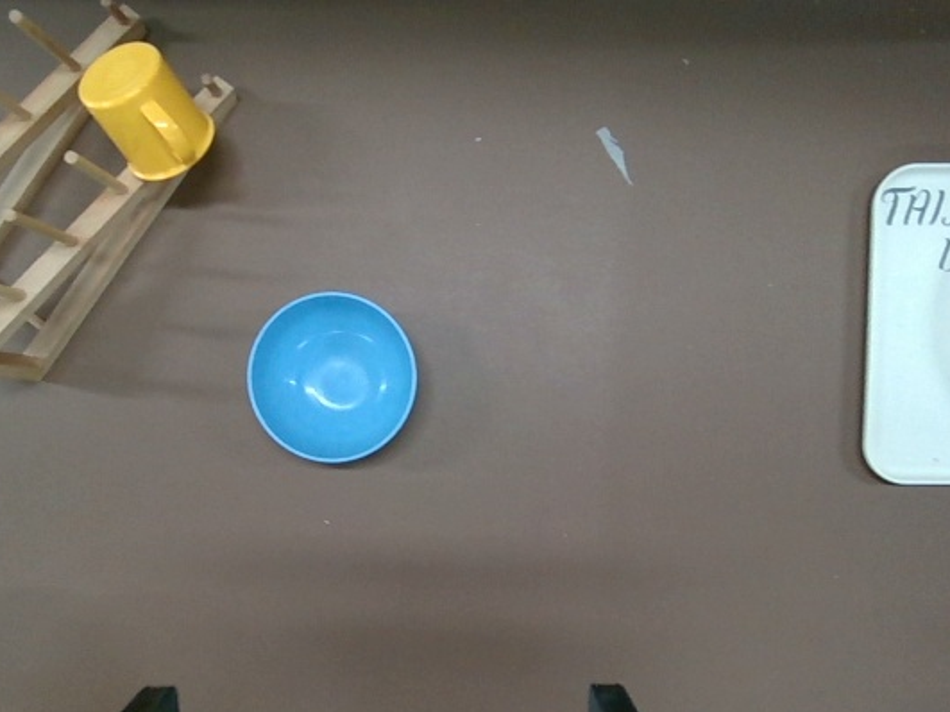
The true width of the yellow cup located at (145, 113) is 0.066 m.
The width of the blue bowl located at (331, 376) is 0.139 m.
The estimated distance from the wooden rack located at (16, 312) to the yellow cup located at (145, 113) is 0.186 m.
